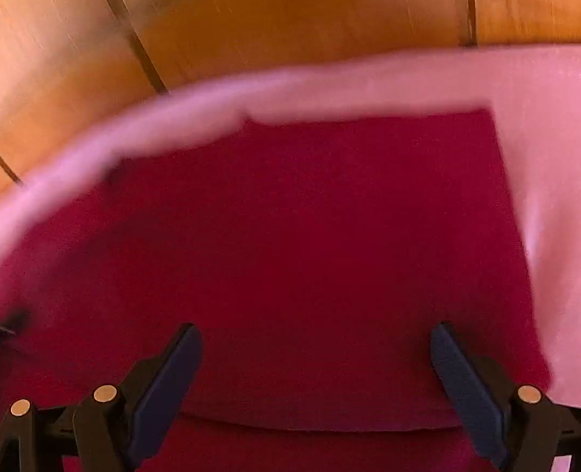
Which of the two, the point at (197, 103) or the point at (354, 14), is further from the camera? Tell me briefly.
The point at (197, 103), it's more distant.
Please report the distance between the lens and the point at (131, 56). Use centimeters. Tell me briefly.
Approximately 36.3cm.
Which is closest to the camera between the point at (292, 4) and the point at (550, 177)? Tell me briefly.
The nearer one is the point at (550, 177).
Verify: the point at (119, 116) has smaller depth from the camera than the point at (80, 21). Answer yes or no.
no
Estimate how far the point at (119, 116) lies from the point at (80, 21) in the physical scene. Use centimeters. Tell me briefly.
My estimate is 16.4cm.
